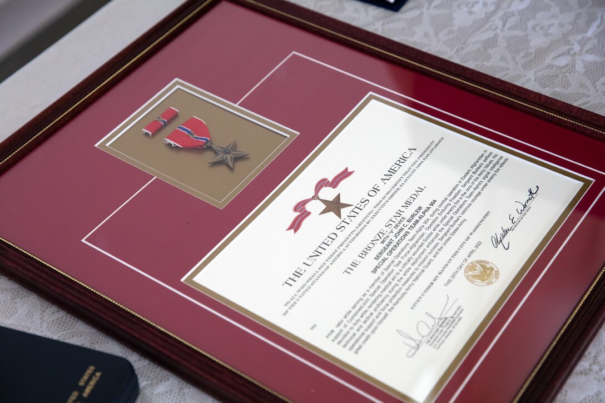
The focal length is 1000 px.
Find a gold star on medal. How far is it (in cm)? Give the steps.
Position in the image: (226, 154)
Endpoints: (208, 162), (248, 153)
Apparent size = √((248 - 208)² + (162 - 153)²) = 41 px
Actual size ≈ 3.1 cm
Distance = focal length × actual size / apparent size = 1000 × 3.1 / 41 = 75.6 cm
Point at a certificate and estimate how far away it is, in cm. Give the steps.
Position in the image: (393, 245)
Endpoints: (221, 299), (584, 178)
Apparent size = √((584 - 221)² + (299 - 178)²) = 383 px
Actual size ≈ 26.4 cm
Distance = focal length × actual size / apparent size = 1000 × 26.4 / 383 = 68.9 cm
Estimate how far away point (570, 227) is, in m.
0.690
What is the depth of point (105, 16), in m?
0.905
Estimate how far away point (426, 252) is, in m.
0.683
